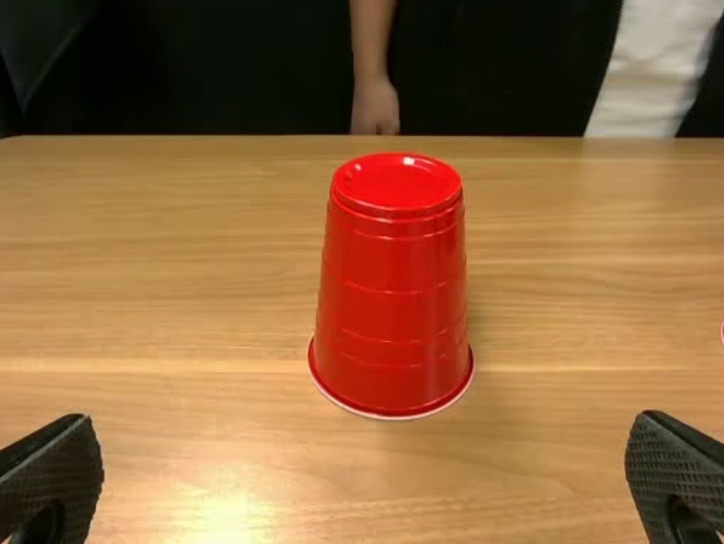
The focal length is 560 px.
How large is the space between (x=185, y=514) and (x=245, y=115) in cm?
48.8

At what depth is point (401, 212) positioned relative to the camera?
0.763ft

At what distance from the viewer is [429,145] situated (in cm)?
58.4

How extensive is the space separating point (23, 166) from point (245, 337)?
35.7 cm

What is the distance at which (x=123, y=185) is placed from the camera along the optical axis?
50.4 centimetres

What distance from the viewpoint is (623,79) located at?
0.595 metres

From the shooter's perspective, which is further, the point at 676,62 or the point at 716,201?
the point at 676,62

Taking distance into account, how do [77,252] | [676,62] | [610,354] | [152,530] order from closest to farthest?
[152,530]
[610,354]
[77,252]
[676,62]

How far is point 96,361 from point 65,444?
0.273m

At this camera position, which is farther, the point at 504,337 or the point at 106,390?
the point at 504,337

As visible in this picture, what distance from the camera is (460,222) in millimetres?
248

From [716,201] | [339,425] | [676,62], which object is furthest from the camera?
[676,62]

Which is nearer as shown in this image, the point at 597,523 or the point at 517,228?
the point at 597,523

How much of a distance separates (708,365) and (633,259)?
0.110 metres

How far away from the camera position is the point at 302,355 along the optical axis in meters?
0.326

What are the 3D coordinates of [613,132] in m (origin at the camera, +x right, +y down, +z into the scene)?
(0.284, -0.158, 0.628)

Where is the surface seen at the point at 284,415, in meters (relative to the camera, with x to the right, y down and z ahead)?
(-0.040, 0.074, 0.290)

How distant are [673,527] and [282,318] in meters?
0.296

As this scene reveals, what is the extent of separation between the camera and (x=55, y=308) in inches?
14.15

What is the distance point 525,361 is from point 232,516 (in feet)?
0.586

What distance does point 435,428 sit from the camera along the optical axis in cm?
28.4

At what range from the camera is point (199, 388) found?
305mm

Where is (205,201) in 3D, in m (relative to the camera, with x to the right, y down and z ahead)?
(-0.135, -0.062, 0.481)
